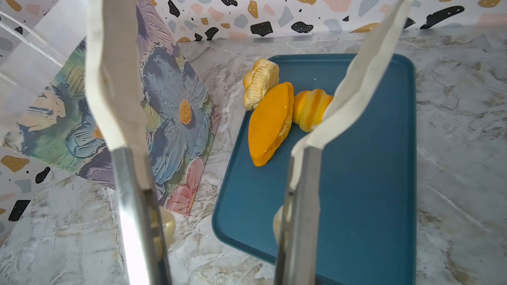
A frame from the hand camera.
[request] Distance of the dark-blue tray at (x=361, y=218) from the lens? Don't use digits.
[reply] eleven inches
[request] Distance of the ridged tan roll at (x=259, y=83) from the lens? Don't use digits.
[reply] thirteen inches
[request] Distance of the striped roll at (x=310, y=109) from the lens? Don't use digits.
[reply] thirteen inches
